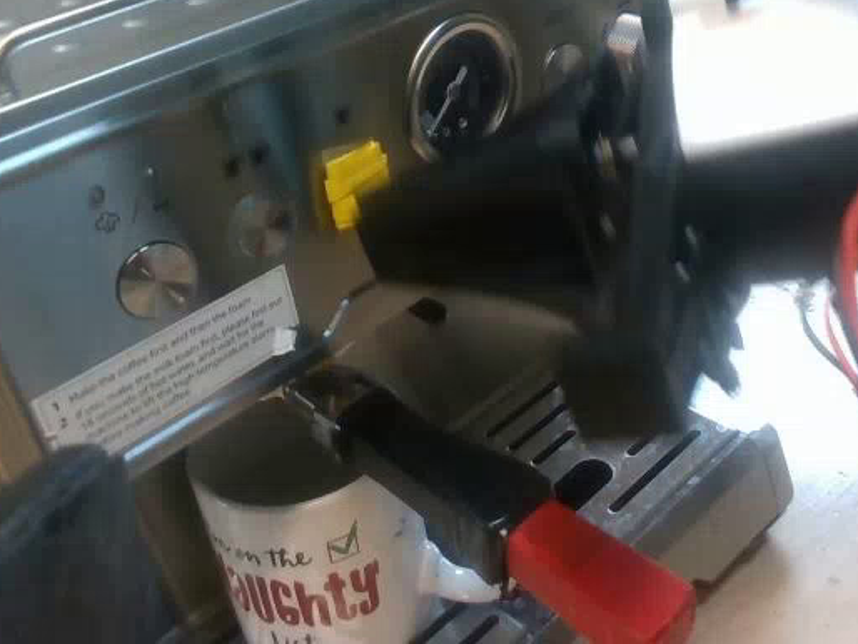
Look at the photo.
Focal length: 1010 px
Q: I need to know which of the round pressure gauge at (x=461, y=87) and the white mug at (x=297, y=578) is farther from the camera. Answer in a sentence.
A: The white mug is further away.
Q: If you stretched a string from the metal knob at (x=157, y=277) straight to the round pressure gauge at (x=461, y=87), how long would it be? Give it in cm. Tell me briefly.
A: About 10.4cm.
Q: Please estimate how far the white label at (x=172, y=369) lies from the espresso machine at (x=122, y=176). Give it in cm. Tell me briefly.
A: Roughly 5.2cm in a straight line.
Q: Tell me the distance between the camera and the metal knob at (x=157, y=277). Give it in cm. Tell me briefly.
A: 23.7cm, roughly.
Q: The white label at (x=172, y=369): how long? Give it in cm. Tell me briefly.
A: 6.7cm or so.
